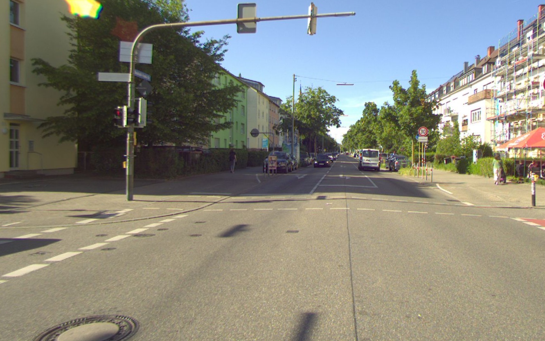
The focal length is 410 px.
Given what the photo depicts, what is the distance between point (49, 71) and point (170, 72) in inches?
215

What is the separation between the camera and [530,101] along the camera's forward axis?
96.0 ft

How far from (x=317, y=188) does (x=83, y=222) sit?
387 inches

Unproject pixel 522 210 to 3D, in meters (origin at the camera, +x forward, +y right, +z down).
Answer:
(11.22, 7.28, 1.14)

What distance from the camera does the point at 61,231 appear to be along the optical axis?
8.59 m

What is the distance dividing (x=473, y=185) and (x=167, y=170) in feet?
49.8

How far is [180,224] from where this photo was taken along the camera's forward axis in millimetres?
8891

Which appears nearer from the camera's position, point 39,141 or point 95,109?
point 95,109

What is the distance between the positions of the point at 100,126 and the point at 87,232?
1322 cm

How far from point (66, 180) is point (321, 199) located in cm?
1277

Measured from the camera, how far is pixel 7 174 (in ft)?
67.5

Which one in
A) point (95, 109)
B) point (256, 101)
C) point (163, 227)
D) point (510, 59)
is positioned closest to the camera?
point (163, 227)

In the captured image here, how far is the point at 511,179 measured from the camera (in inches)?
859

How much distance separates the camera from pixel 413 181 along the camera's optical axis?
2192cm

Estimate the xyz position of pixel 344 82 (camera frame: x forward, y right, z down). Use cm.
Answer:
(3860, 703, -825)

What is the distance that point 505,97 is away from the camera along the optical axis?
35431 millimetres

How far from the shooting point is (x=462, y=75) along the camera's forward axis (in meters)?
57.1

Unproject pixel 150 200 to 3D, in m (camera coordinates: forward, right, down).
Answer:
(13.31, -3.80, 0.91)

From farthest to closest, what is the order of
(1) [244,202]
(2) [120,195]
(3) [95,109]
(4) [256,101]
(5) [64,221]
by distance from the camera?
(4) [256,101]
(3) [95,109]
(2) [120,195]
(1) [244,202]
(5) [64,221]

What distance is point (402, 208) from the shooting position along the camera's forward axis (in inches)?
420

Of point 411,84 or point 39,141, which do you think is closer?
point 39,141

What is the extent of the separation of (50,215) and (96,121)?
14.4m
